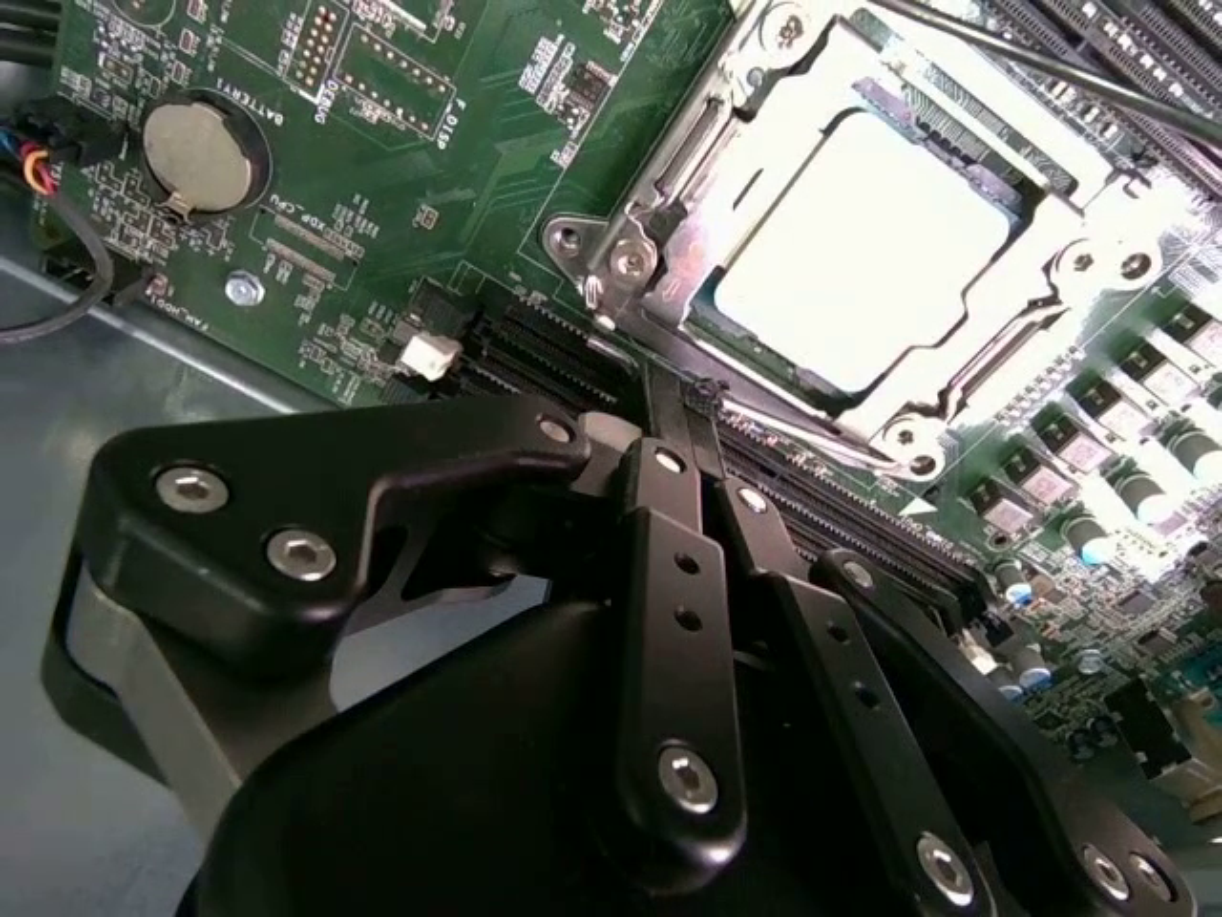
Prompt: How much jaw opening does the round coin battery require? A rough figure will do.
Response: ~23 mm

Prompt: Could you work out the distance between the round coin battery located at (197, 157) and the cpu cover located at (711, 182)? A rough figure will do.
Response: ~95 mm

